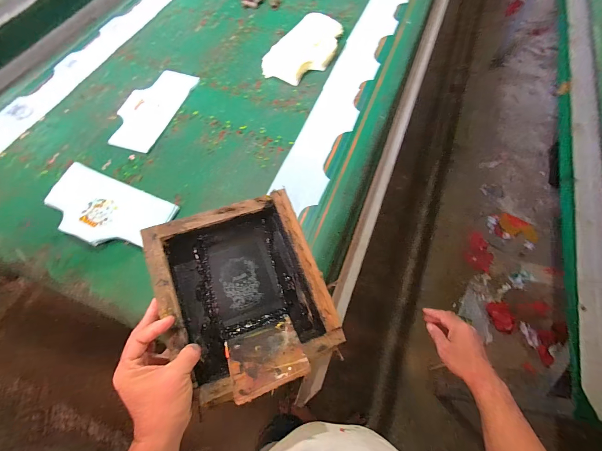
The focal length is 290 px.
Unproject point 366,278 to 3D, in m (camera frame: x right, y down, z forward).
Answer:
(0.401, 0.325, 1.757)

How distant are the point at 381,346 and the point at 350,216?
103.8cm

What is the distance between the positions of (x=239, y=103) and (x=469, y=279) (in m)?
1.454

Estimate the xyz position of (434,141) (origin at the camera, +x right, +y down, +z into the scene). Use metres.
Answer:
(0.923, -0.584, 1.978)

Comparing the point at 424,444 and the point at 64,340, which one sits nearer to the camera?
the point at 424,444

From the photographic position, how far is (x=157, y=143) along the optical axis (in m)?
0.851

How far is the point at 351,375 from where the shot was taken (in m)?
1.450

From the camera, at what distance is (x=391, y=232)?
71.18 inches

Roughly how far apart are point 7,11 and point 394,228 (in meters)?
2.257

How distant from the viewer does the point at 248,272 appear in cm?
47.9

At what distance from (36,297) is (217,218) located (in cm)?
189.7

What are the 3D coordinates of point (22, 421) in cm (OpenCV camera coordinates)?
(-126.5, 89.2, 130.3)

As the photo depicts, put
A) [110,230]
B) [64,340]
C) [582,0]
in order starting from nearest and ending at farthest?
[110,230] → [582,0] → [64,340]

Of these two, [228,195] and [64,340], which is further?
[64,340]

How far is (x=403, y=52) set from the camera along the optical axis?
1.048 m

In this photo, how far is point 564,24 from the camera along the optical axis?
1.220 m

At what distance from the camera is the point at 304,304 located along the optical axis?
1.569 feet

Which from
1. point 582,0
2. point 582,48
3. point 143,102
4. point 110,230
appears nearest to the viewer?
point 110,230

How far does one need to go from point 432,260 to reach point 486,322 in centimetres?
40.3

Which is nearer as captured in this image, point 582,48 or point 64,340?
point 582,48

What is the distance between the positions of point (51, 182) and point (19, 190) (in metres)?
0.103

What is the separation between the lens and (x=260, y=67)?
0.984 m

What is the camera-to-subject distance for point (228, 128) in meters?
0.869
